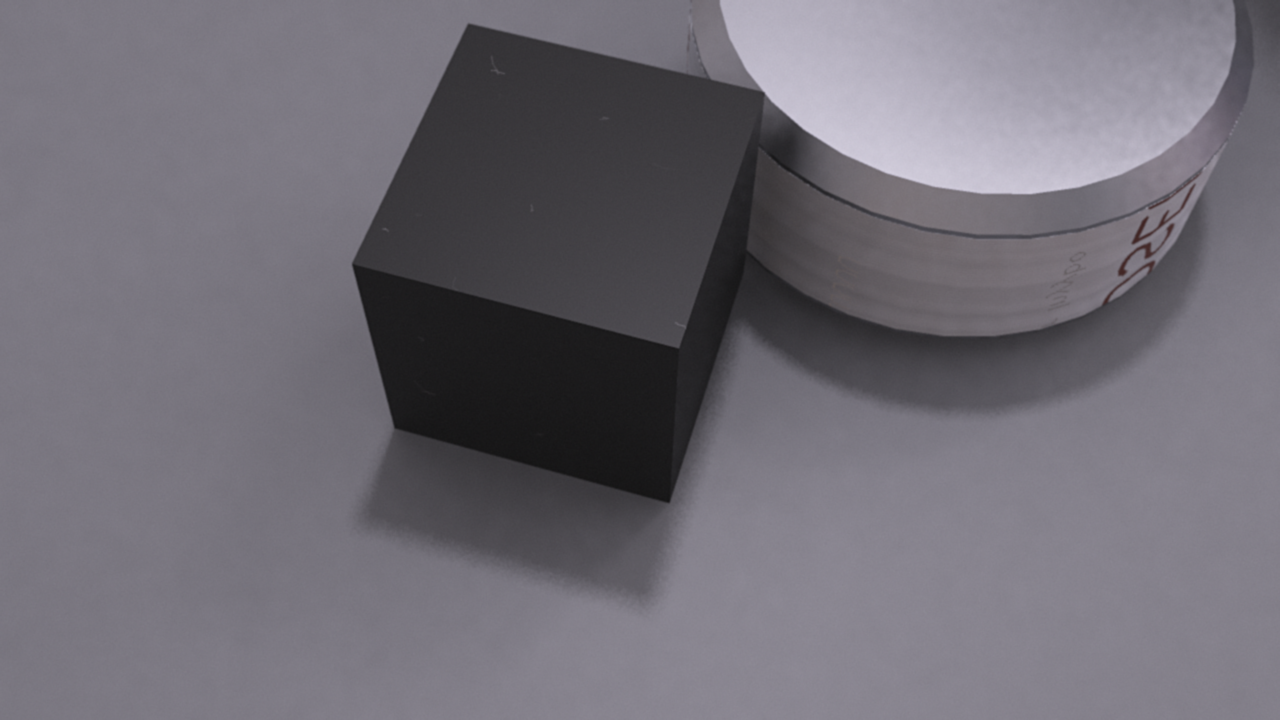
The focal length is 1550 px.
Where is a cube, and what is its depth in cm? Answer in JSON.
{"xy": [562, 258], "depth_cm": 19.6}
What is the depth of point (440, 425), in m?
0.23
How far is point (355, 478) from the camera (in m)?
0.23
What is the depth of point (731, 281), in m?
0.23
